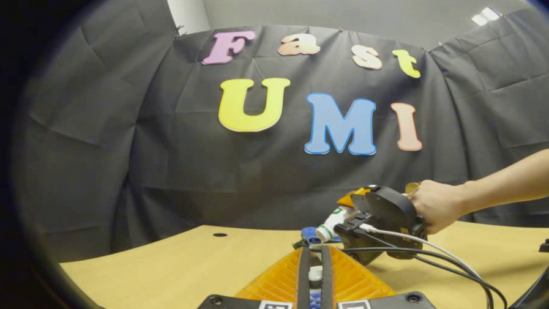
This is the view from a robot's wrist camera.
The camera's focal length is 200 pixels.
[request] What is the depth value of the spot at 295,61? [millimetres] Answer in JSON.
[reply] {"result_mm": 966}
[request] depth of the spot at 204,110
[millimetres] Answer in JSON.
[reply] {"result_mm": 917}
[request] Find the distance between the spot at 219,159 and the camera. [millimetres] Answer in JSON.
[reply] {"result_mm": 872}
